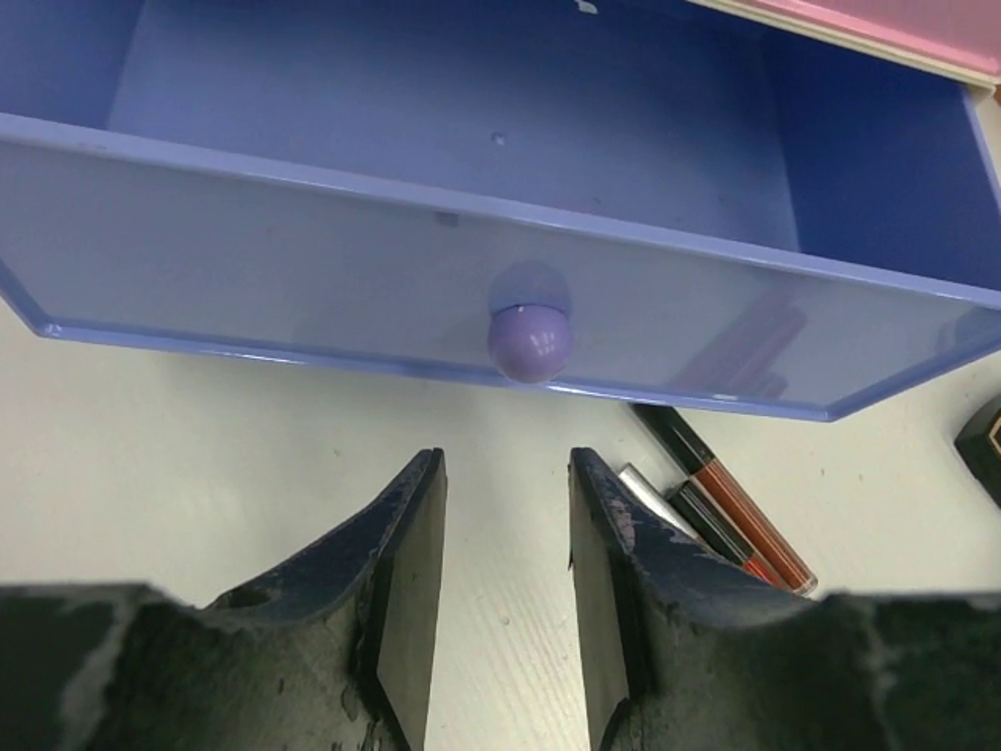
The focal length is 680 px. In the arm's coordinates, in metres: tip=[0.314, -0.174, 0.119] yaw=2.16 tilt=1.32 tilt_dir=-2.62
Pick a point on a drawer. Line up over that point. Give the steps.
Drawer: at (645, 202)
Spot straight below the gripper: (433, 549)
Offset right in the image ≈ 0.047 m
Offset up in the image ≈ 0.090 m
Image right, in the arm's axes = (cos(yaw), sin(yaw)) = (cos(2.16), sin(2.16)) = (-0.556, 0.831)
Image up, in the arm's axes = (-sin(yaw), cos(yaw)) = (-0.831, -0.556)
Move = offset right * image right + offset up * image up = 0.047 * (-0.556, 0.831) + 0.090 * (-0.831, -0.556) = (-0.101, -0.011) m
Goal = tip + move = (0.314, -0.174) + (-0.101, -0.011) = (0.213, -0.185) m
Length of the move = sqrt((-0.101)^2 + (-0.011)^2) = 0.102 m
Already lined up (within 0.02 m)? 0.102 >= 0.02, so no
